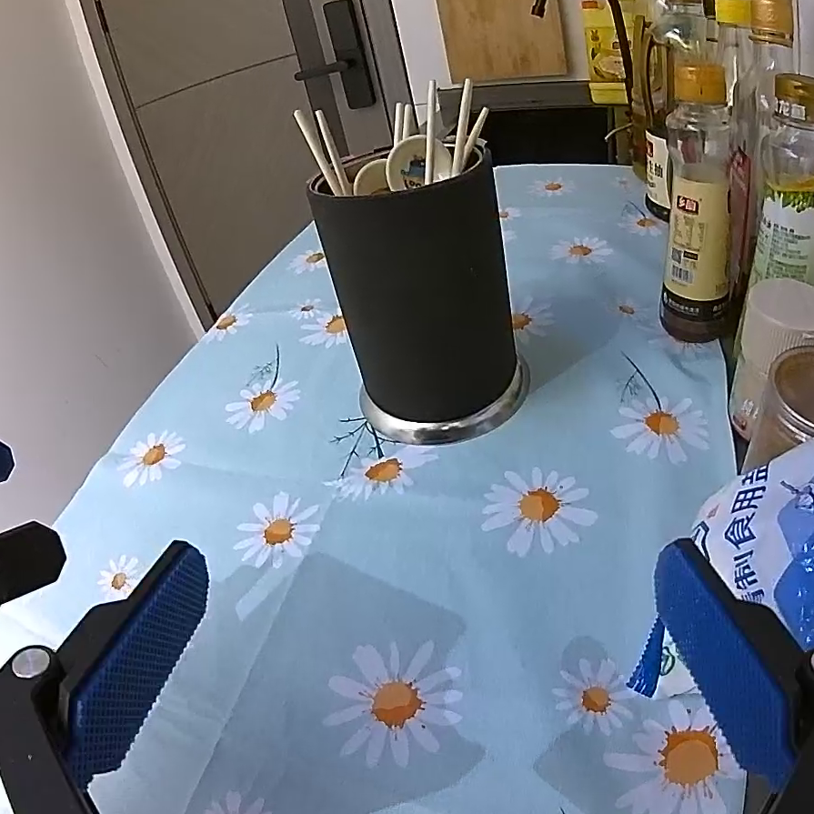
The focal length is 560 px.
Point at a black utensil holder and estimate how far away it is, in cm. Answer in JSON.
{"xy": [416, 259], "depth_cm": 28.6}
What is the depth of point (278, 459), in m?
0.374
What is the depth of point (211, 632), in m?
0.276
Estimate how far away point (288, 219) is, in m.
1.513
